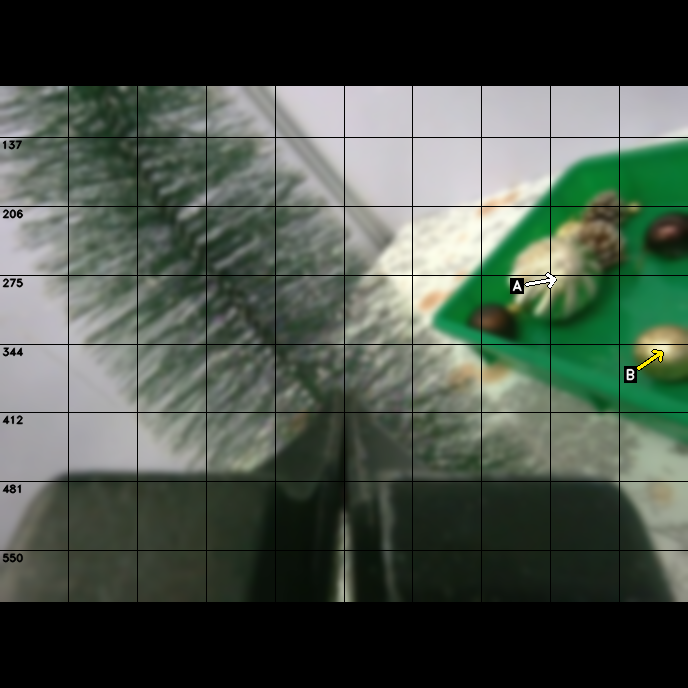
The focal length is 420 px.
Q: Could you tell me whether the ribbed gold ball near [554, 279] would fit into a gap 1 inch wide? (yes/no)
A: No
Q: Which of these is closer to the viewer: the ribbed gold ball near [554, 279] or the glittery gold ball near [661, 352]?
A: The glittery gold ball
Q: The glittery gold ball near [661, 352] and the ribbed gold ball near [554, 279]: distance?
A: ~4.2 inches
